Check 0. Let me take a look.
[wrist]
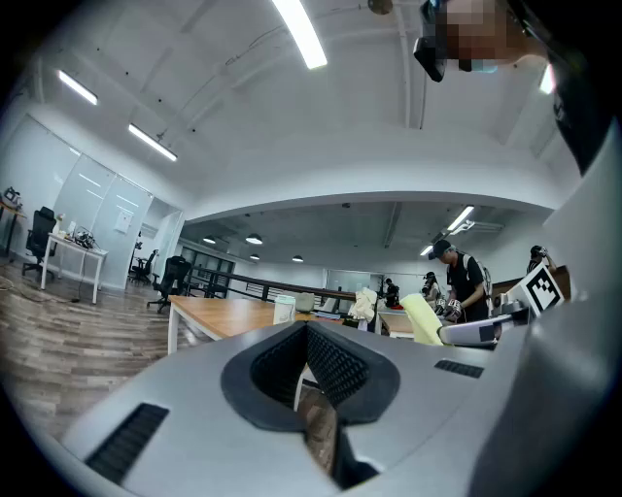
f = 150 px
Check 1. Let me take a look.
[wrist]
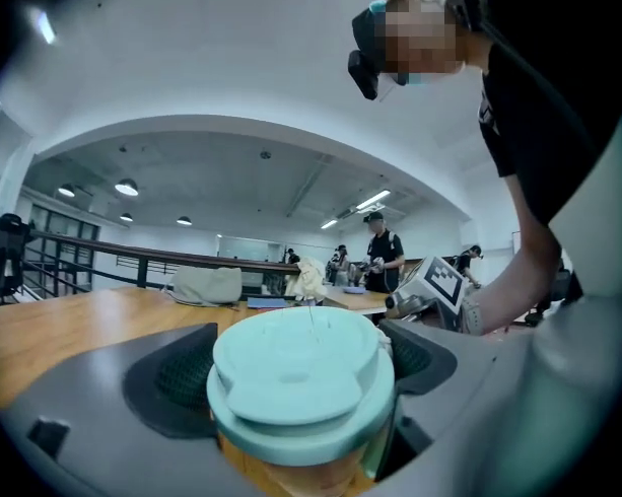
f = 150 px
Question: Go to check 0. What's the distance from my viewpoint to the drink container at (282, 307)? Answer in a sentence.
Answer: It's roughly 1.9 feet from the lens.

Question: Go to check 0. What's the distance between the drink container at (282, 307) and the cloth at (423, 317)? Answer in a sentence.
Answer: It's about 1.6 feet.

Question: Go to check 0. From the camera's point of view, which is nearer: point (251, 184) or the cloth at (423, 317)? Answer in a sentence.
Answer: That's the cloth at (423, 317).

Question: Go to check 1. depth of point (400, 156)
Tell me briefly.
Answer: Close to 5.2 feet.

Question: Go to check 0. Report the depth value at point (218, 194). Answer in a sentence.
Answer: I'd estimate 9.6 feet.

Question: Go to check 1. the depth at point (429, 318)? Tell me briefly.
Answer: About 0.5 feet.

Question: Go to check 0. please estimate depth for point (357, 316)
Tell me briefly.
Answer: Depth: 4.1 feet.

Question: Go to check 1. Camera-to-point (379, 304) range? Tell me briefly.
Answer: Estimated at 3.6 feet.

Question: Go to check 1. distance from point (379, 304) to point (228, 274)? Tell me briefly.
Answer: About 3.5 feet.

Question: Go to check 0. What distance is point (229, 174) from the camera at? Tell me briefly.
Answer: 9.7 feet, roughly.

